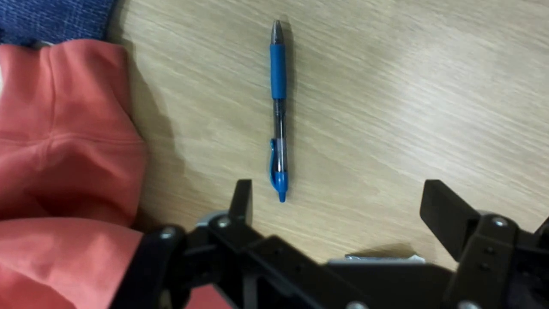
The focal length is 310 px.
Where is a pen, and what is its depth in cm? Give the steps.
Position in the image: (279, 150)
Edges: (275, 20), (279, 200)
Span in the image = √((279 − 275)² + (200 − 20)²) = 180 px
Physical span ≈ 14.0 cm
Depth = focal length × physical span ÷ span in the image = 310 × 14.0 ÷ 180 = 24.1 cm
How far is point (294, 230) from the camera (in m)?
0.287
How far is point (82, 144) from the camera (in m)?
0.215
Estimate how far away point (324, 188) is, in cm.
26.9
